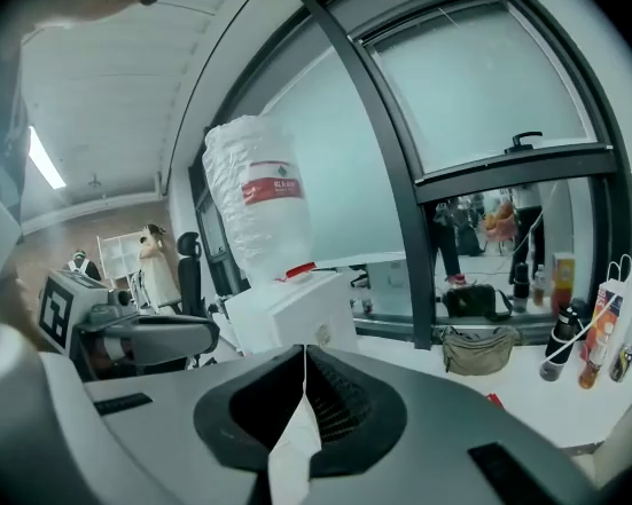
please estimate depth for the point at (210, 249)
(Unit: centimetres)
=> About 230.5 centimetres.
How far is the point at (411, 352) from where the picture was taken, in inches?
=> Estimated at 26.2 inches.
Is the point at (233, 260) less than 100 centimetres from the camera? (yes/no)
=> No.
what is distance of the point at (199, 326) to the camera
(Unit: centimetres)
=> Depth: 13.4 centimetres.
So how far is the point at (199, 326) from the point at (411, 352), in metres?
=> It's about 0.849 metres.
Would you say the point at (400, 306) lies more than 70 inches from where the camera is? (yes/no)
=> No.
